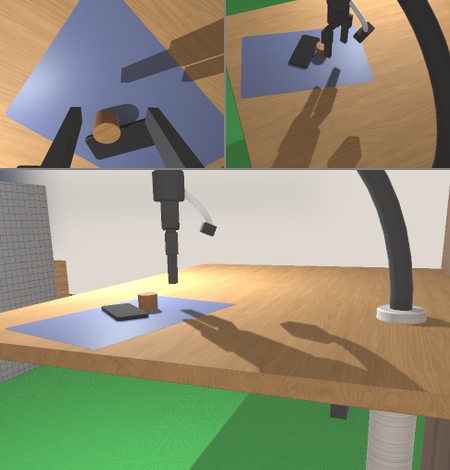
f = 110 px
Checking: how far is the phone at [125, 143] from my camera right now?
21.9 cm
Tell me which of the point at [152, 155] and the cylinder at [106, 126] sits nearer to the lens.
The cylinder at [106, 126]
distance camera the point at [164, 97]
19.4 cm
